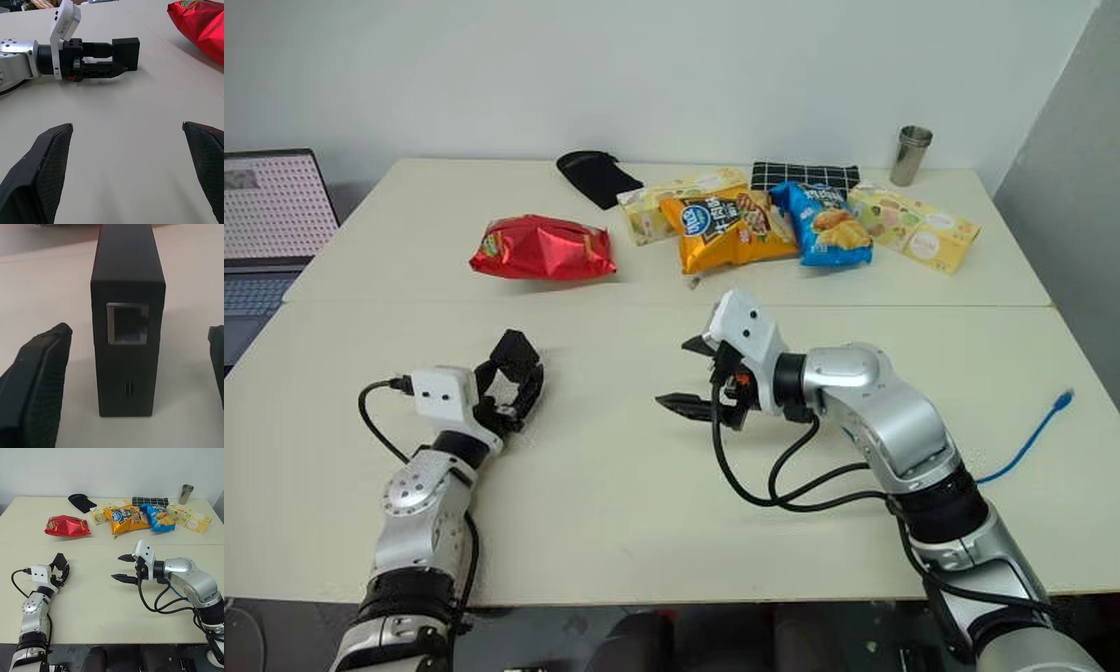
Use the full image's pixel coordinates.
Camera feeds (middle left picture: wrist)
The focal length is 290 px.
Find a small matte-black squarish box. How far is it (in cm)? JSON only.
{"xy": [128, 319], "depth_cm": 8.5}
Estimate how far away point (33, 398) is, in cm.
6.3
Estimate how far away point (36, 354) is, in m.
0.072
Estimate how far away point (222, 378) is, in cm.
8.8
